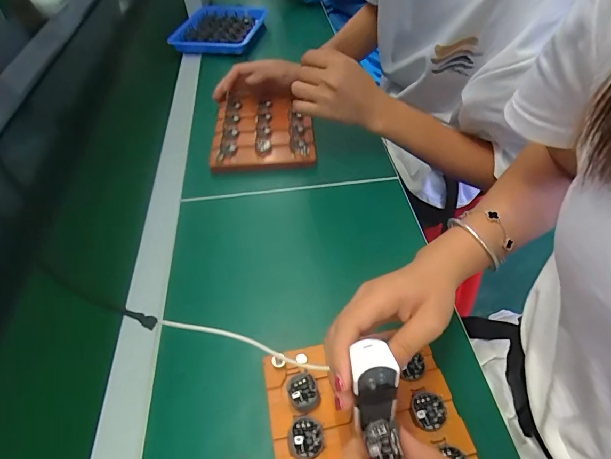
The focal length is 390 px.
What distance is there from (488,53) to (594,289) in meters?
0.36

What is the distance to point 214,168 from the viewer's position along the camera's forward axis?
534mm

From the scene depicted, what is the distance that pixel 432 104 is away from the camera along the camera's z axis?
1.956 ft

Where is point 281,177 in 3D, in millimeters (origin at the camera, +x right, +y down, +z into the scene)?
(-33, -70, 525)

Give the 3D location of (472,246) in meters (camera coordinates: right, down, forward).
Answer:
(0.141, 0.014, 0.325)

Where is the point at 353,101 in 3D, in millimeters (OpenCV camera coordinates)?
(58, -155, 468)

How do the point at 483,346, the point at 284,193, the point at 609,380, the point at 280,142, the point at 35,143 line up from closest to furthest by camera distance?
the point at 609,380 < the point at 483,346 < the point at 284,193 < the point at 280,142 < the point at 35,143

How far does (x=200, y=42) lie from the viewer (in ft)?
2.63

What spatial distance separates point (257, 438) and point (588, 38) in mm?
358

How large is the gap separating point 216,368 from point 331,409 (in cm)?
11.5

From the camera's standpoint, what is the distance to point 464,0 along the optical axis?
451mm

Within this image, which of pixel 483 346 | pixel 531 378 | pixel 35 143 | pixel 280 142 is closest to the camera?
pixel 531 378

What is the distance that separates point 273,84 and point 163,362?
0.44 meters

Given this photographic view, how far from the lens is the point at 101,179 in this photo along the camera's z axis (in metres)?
1.72

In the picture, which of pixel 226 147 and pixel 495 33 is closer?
pixel 495 33

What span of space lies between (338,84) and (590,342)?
0.36 m

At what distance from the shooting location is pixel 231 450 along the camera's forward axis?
1.039 ft

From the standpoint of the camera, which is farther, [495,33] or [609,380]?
[495,33]

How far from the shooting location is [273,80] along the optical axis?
1.978ft

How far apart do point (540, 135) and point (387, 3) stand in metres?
0.46

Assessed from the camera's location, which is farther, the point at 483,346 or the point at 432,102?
the point at 432,102

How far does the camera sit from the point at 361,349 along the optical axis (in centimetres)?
23.2

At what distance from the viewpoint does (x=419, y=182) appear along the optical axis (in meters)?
0.71
